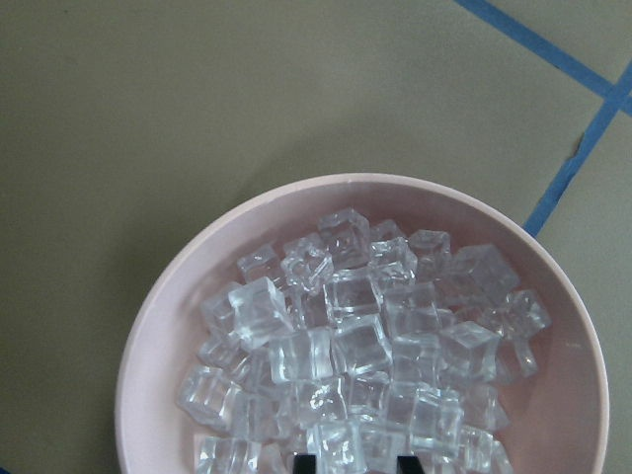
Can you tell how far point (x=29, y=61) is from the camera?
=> 0.274 m.
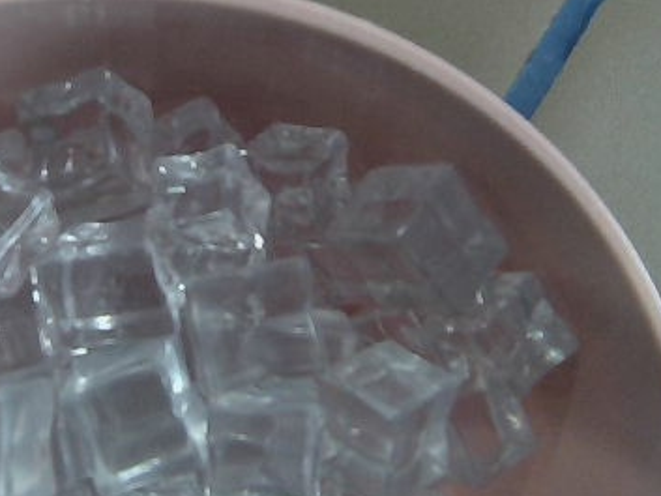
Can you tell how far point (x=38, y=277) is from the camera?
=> 0.160 m.
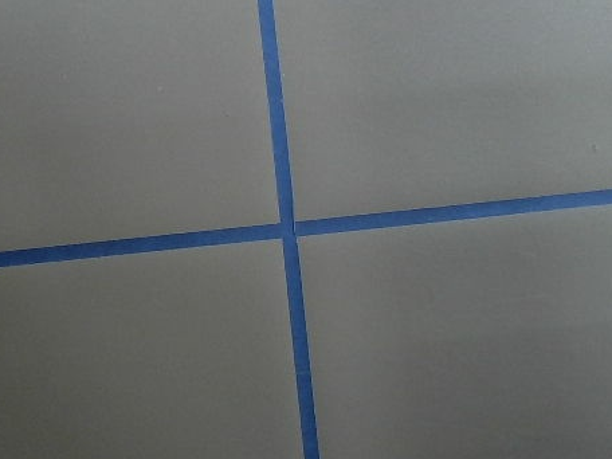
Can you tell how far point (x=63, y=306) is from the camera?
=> 0.398 m.
